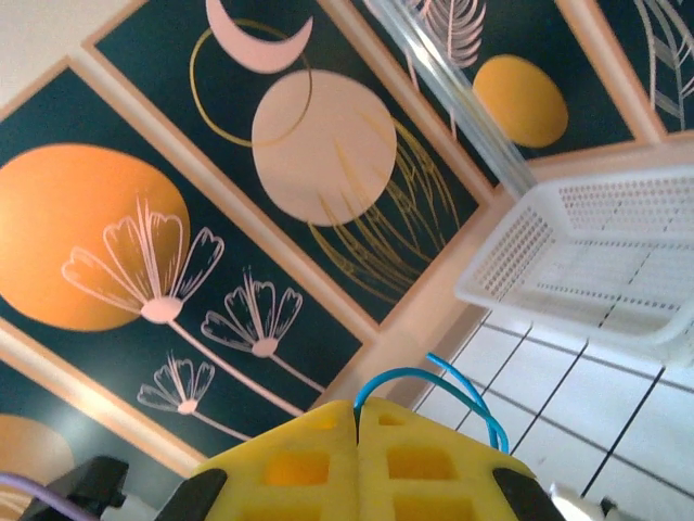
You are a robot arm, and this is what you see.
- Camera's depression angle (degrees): 19
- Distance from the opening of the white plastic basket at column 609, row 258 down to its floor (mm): 101
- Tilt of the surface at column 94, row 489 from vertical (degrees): 29
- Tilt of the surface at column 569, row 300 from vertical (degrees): 90
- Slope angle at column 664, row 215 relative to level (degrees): 79
